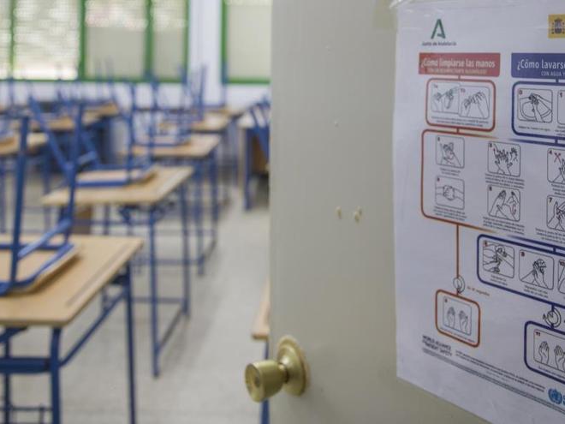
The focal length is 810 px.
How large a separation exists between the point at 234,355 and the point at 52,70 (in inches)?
252

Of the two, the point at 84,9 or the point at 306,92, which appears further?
the point at 84,9

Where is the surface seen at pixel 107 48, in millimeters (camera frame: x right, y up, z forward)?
(-1892, 1767, 8769)

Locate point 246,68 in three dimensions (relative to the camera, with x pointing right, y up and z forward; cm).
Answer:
(-37, 151, 857)

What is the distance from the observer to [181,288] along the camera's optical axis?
4182 millimetres

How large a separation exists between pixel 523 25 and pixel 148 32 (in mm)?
8513

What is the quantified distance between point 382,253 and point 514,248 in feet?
0.48

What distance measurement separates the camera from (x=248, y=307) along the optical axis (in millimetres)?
3896

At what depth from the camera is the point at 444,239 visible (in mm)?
649

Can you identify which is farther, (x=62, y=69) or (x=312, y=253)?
(x=62, y=69)

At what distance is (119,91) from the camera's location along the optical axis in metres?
8.71

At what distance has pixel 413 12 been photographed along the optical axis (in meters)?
0.64

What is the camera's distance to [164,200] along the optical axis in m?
3.37

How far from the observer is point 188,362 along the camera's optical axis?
3.21 meters

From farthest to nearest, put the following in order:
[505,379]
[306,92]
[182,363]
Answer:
1. [182,363]
2. [306,92]
3. [505,379]

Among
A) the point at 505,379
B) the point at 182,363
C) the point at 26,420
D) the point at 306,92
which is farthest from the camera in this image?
the point at 182,363

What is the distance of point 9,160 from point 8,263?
5.73 m

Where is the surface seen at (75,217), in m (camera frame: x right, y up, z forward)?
(-0.79, -0.02, 3.09)

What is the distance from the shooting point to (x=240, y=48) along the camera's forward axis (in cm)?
857

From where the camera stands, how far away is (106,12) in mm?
8714

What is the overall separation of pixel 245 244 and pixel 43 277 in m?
3.40

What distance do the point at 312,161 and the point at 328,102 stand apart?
0.21 feet

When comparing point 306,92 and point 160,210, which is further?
point 160,210
